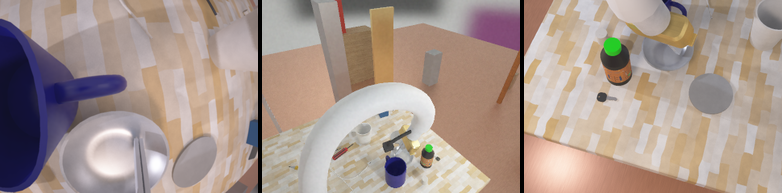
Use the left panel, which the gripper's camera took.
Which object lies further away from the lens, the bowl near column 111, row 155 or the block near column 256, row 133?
In this photo, of the bowl near column 111, row 155 and the block near column 256, row 133, the more distant one is the block.
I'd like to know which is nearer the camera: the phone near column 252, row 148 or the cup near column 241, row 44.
The nearer to the camera, of the phone near column 252, row 148 and the cup near column 241, row 44, is the cup.
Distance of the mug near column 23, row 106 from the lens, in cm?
The depth of the mug near column 23, row 106 is 10.2 centimetres.
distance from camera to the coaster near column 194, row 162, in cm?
The distance between the lens and the coaster near column 194, row 162 is 15.6 centimetres.
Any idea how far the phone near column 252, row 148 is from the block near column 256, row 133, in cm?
The direct distance between the phone near column 252, row 148 and the block near column 256, row 133 works out to 6.9 centimetres.
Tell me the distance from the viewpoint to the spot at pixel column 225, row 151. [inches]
The spot at pixel column 225, row 151 appears at a camera distance of 7.1 inches.
